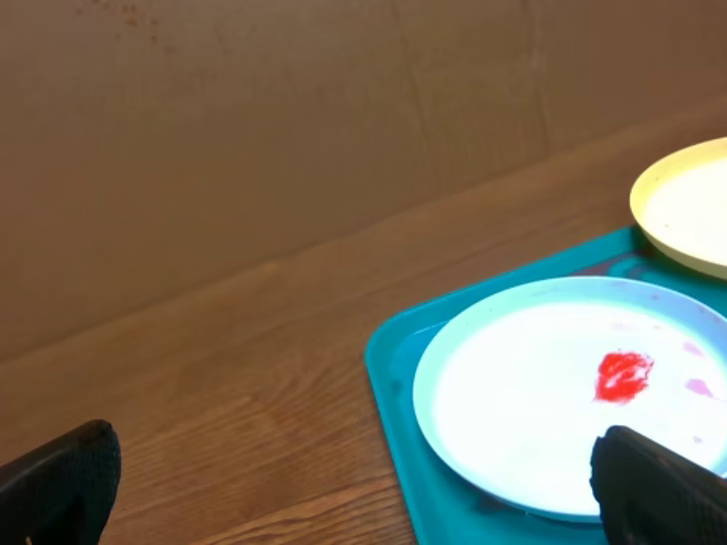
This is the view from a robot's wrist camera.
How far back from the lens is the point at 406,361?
37.1 centimeters, roughly.
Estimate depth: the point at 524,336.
Somewhere near 34.9 centimeters.
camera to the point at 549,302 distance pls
I'd say 36.2 centimeters.
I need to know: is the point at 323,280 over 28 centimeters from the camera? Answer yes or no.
Yes
